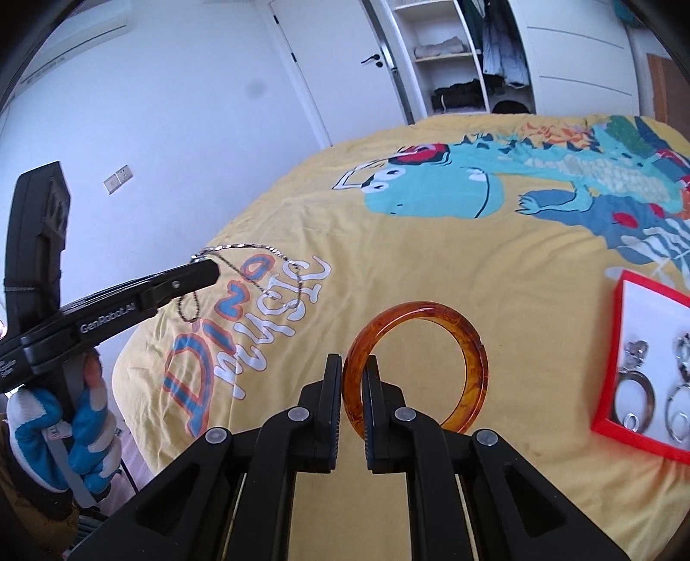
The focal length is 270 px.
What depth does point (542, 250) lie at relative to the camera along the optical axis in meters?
0.319

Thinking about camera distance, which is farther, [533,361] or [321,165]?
[321,165]

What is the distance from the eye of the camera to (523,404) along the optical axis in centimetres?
20.7

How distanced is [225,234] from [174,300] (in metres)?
0.308

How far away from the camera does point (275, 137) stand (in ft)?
6.007

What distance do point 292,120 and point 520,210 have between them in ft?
7.276

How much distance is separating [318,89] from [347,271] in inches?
86.83

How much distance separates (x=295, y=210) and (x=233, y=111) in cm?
150.8

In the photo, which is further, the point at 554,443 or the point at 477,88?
the point at 477,88

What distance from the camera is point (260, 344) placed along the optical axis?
0.377 metres

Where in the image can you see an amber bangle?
[470, 354]

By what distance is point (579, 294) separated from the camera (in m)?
0.250

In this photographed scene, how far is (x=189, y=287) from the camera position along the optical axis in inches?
6.02

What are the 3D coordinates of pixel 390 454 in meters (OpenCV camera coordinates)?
(0.011, 0.044, 0.063)

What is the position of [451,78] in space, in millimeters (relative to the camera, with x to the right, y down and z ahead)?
(670, -1442, 1241)

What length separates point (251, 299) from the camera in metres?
0.471

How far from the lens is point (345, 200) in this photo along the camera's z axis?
0.638m
